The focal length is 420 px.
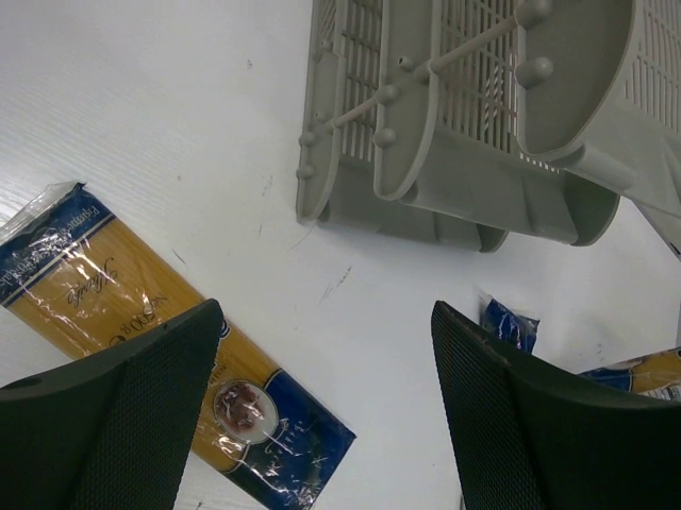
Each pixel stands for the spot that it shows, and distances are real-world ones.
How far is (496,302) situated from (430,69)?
0.31 meters

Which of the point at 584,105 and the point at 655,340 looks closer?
the point at 584,105

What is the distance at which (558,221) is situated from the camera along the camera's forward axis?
0.36 m

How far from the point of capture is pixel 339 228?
0.39 m

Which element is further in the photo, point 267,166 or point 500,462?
point 267,166

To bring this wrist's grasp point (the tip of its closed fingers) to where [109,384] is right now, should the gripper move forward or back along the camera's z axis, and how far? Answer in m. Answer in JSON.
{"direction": "back", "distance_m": 0.070}

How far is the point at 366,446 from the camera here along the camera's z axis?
0.39 metres

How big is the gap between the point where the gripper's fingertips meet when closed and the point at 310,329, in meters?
0.22

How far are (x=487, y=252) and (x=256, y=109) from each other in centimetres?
29.2

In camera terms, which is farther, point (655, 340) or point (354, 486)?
point (655, 340)

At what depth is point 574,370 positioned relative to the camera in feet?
1.98

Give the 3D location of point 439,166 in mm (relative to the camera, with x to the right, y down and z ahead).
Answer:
(69, -64, 288)

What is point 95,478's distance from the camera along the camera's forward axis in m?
0.08

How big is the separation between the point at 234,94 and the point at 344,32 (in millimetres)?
102

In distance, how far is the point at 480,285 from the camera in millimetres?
493

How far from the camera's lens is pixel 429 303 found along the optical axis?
44.4 centimetres

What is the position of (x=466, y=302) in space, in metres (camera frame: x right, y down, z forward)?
(0.144, 0.049, 0.477)

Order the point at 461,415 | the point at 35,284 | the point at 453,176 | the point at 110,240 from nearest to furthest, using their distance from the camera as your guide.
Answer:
the point at 461,415, the point at 35,284, the point at 110,240, the point at 453,176

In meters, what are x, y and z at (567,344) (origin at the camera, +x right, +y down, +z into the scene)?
(0.327, 0.123, 0.596)

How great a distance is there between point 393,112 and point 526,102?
0.321ft

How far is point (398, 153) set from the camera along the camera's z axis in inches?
10.13

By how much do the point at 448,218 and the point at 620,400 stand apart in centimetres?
39.8

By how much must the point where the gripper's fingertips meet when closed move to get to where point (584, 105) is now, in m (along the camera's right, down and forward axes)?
(0.106, -0.080, 0.021)

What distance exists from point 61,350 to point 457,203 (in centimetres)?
27.0

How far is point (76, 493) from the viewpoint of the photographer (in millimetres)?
73

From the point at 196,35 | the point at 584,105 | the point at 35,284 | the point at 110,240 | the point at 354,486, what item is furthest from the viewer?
the point at 354,486

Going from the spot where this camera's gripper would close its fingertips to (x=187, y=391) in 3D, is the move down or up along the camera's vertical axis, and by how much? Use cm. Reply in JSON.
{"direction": "down", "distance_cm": 2.1}
